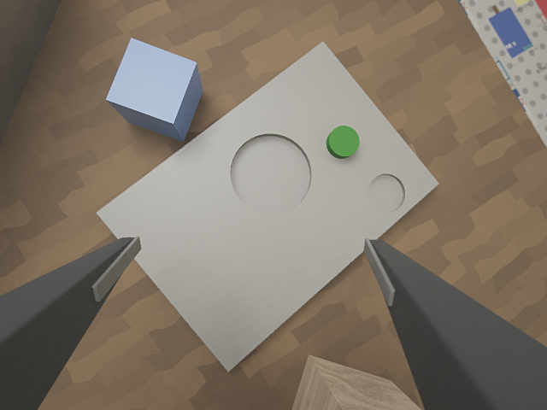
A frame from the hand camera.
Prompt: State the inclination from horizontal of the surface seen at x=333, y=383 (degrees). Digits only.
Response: 90

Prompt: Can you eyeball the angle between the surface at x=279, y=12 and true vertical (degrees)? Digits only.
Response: 90

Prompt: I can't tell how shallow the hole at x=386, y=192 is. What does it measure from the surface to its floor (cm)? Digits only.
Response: 0.3

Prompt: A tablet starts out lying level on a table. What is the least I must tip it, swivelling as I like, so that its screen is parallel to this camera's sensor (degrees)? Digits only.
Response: 8

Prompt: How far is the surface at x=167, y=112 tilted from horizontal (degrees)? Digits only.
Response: 0

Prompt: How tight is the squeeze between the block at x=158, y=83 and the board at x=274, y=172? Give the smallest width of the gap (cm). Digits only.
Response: 0.5

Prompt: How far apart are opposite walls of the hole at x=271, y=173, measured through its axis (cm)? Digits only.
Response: 5.0

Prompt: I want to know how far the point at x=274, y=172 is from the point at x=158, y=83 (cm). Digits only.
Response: 8.2

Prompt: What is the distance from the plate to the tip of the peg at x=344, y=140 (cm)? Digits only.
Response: 0.7

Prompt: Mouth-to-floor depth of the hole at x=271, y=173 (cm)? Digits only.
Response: 0.5

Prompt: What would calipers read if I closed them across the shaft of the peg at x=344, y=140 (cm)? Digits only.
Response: 1.9

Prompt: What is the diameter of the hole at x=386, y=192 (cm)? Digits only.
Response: 2.5

